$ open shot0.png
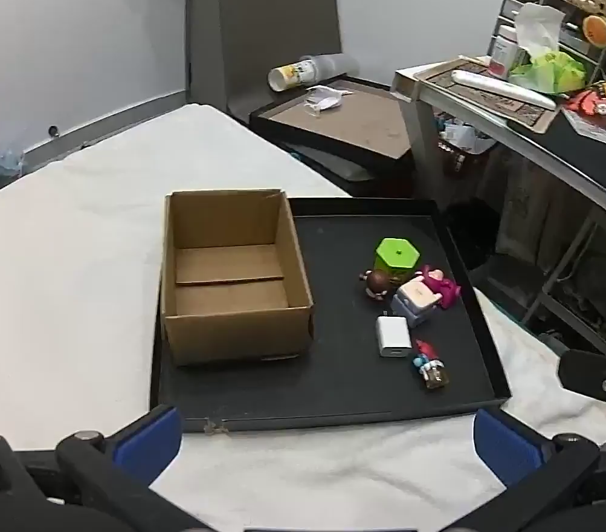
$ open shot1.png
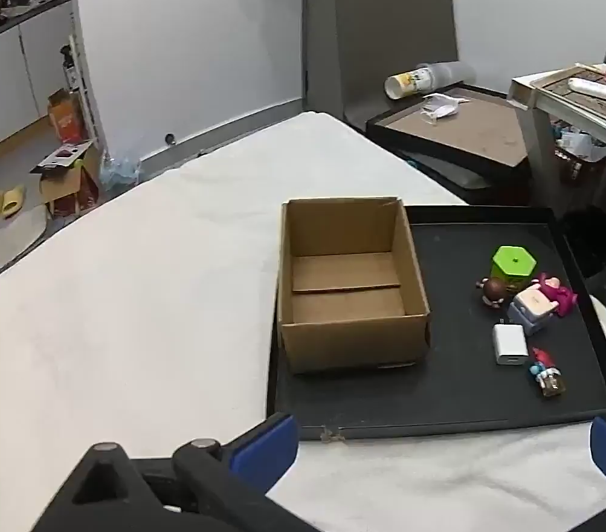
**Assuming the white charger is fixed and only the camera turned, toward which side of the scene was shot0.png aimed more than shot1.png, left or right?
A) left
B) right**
B) right

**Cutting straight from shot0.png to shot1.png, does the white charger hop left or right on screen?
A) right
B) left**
A) right

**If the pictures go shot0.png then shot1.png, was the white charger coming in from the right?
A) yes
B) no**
B) no

